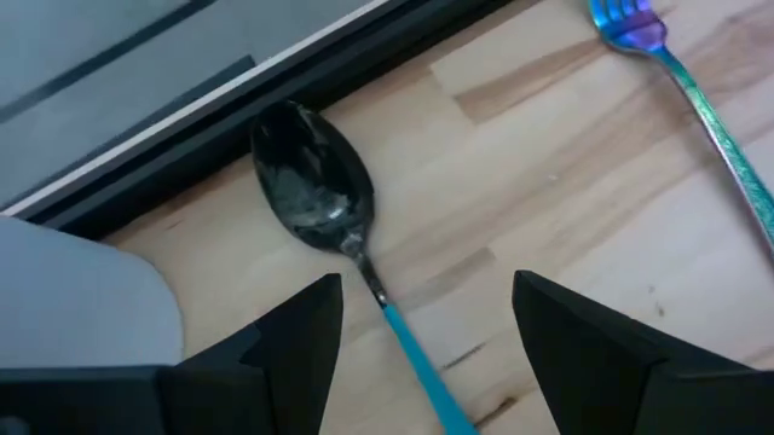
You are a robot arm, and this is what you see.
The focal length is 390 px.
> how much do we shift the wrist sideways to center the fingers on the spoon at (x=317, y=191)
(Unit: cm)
left: 4.0
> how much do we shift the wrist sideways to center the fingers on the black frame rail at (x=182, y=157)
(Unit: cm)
left: 10.6
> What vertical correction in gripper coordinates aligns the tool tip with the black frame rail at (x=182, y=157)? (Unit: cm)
up: 2.2
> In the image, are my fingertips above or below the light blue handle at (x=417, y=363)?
Above
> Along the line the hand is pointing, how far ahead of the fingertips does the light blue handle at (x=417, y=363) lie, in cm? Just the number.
1.8
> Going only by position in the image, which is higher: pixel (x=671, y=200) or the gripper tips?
Pixel (x=671, y=200)
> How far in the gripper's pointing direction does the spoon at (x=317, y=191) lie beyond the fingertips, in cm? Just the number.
5.5
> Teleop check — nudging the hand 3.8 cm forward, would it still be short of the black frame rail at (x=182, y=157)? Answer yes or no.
Yes
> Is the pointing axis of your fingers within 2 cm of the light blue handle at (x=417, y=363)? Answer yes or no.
No
